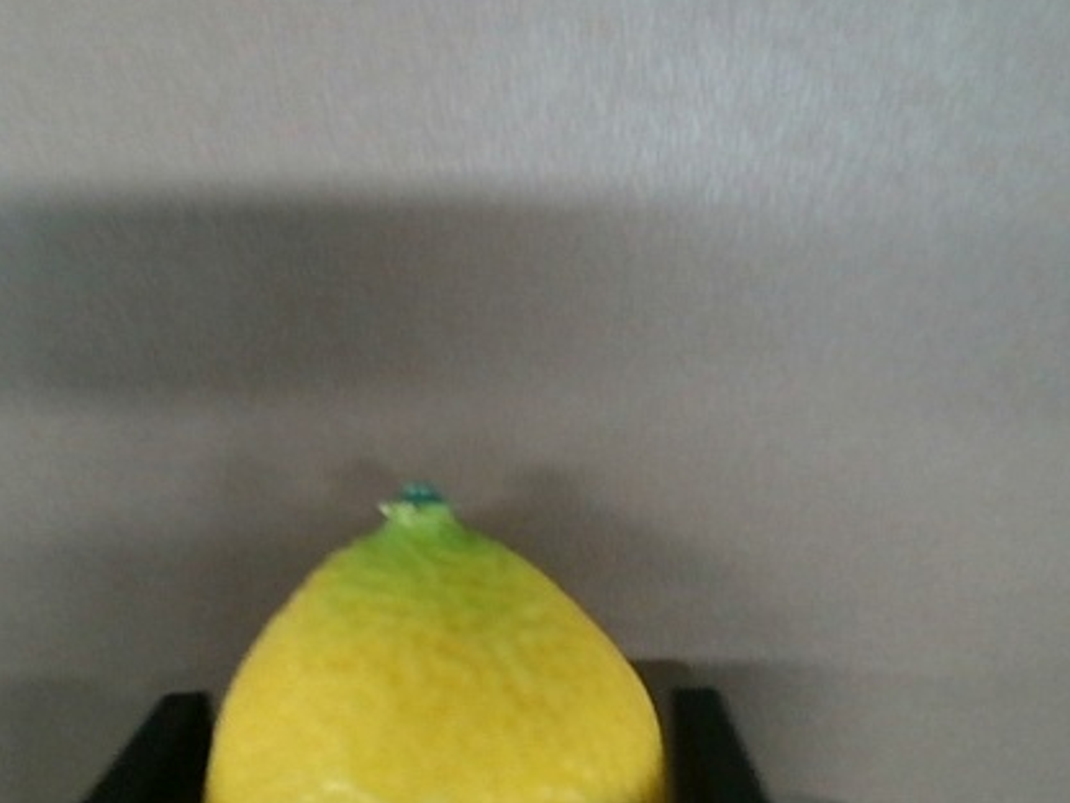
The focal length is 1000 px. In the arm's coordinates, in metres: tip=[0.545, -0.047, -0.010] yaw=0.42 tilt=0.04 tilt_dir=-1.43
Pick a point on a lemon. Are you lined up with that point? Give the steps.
Lemon: at (437, 799)
Spot straight below the gripper: (443, 722)
Gap right in the image ~ 0.004 m
Gap up in the image ~ 0.023 m, ignoring height (the point only appears below the landing spot because of the viewpoint)
Image right, in the arm's axes = (cos(yaw), sin(yaw)) = (cos(0.42), sin(0.42)) = (0.913, 0.408)
Image up, in the arm's axes = (-sin(yaw), cos(yaw)) = (-0.408, 0.913)
Move = gap right * image right + gap up * image up = 0.004 * (0.913, 0.408) + 0.023 * (-0.408, 0.913) = (-0.006, 0.023) m
Goal = tip + move = (0.545, -0.047) + (-0.006, 0.023) = (0.539, -0.024) m
Distance to move = sqrt((-0.006)**2 + 0.023**2) = 0.024 m
Lined up (within 0.02 m)? 0.024 >= 0.02, so no
